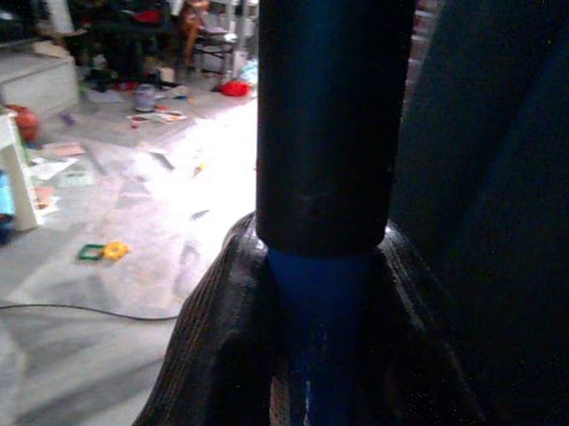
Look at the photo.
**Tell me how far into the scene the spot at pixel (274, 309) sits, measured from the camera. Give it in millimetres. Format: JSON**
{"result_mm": 63}

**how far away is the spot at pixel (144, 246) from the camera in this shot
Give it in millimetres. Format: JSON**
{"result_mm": 1048}

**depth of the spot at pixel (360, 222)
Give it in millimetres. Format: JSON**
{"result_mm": 60}

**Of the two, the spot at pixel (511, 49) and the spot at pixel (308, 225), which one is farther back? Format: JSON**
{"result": "spot at pixel (511, 49)"}

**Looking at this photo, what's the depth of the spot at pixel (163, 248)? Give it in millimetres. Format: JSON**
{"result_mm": 1056}

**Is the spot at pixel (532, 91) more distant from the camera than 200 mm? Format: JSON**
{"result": true}

